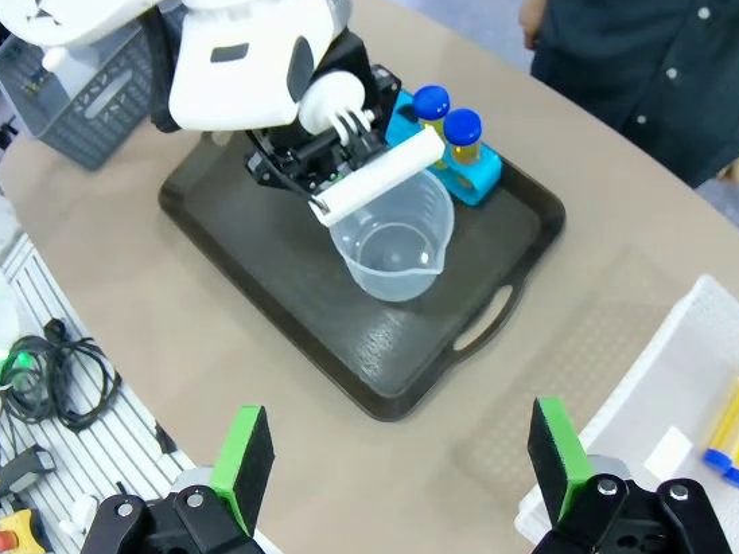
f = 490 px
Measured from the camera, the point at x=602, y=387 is 440 mm away.
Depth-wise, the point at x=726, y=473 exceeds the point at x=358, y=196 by 113 mm.
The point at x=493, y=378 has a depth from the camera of 462 mm.
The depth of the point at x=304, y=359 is 499 mm.
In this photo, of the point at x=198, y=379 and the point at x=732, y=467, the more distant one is the point at x=198, y=379.
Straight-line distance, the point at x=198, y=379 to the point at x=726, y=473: 570 mm.
